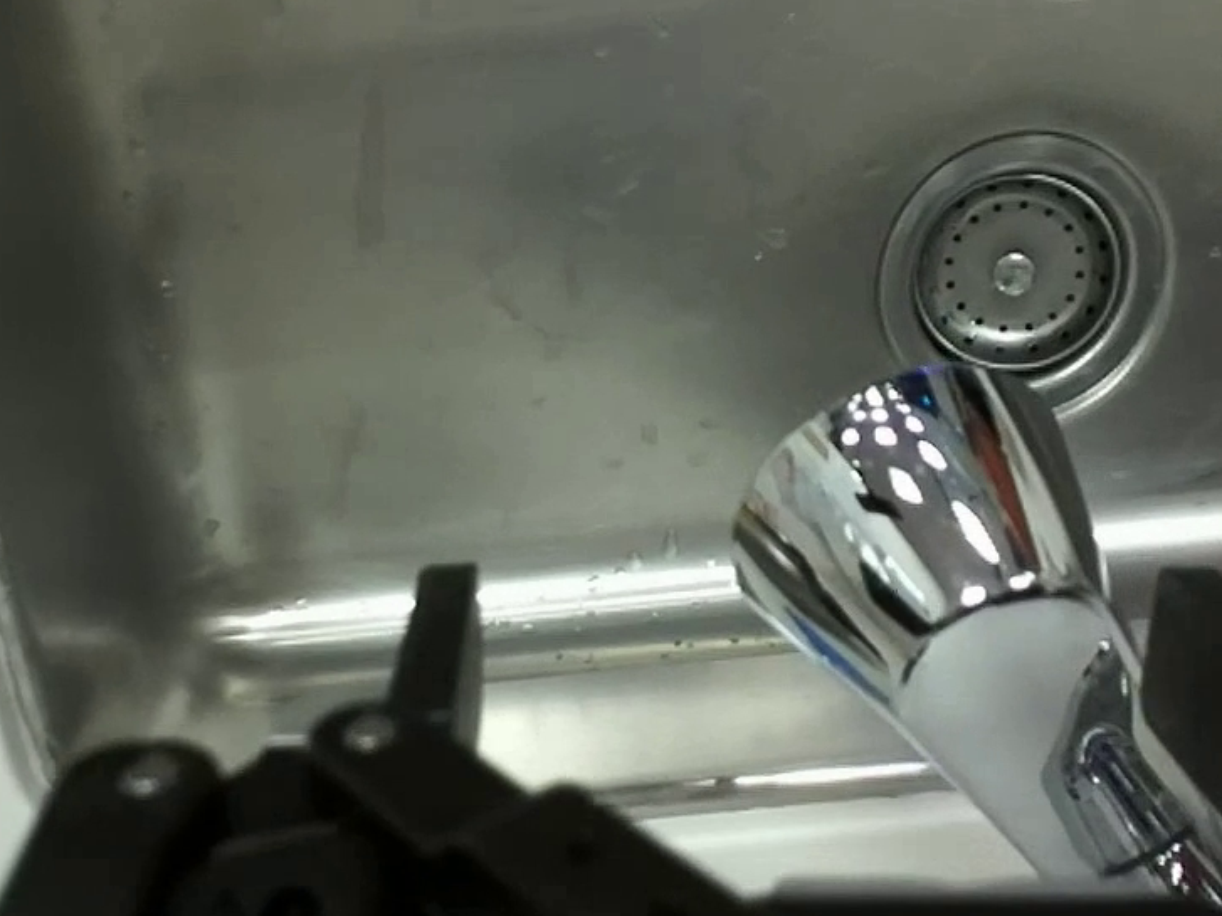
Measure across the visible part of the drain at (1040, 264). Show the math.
Physical size ≈ 11.3 cm
Edges: (898, 219), (1161, 303)
Size in pixels = sqrt((1161 - 898)^2 + (303 - 219)^2) = 276 px
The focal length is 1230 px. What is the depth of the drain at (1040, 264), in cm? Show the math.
Depth = focal length * physical size / size in pixels = 1230 * 11.3 / 276 = 50.4 cm
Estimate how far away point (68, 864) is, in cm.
9.5
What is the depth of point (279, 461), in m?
0.51
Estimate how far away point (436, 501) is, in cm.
51.3
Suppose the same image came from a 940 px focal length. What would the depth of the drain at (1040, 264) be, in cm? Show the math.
Depth = focal length * physical size / size in pixels = 940 * 11.3 / 276 = 38.5 cm
